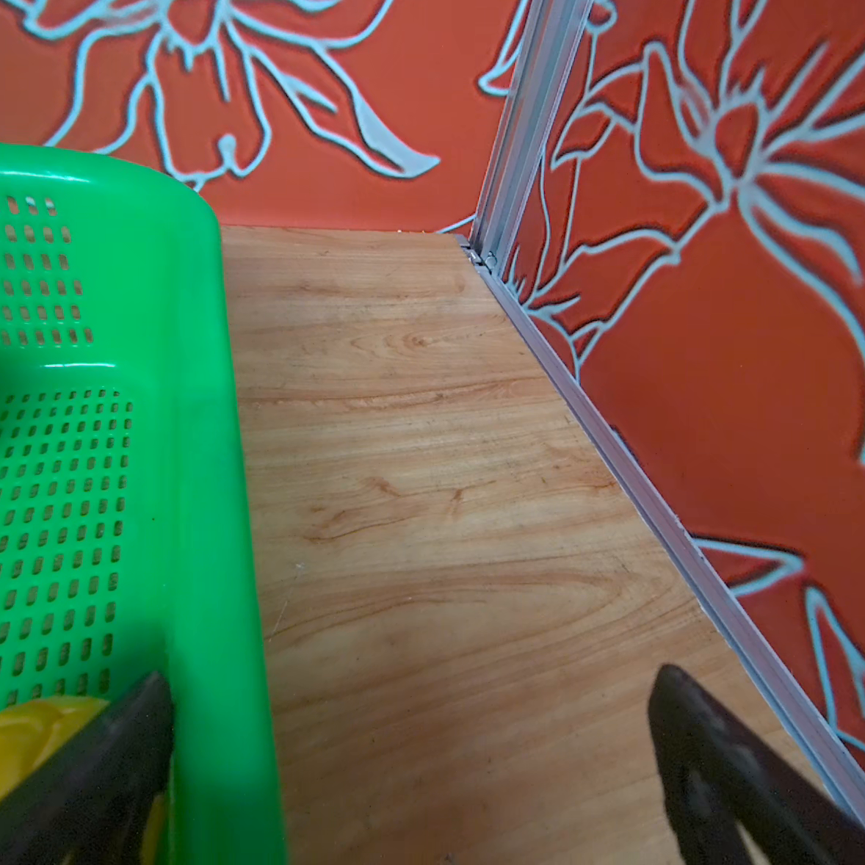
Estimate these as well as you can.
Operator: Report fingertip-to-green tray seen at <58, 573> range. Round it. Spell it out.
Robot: Seventeen centimetres
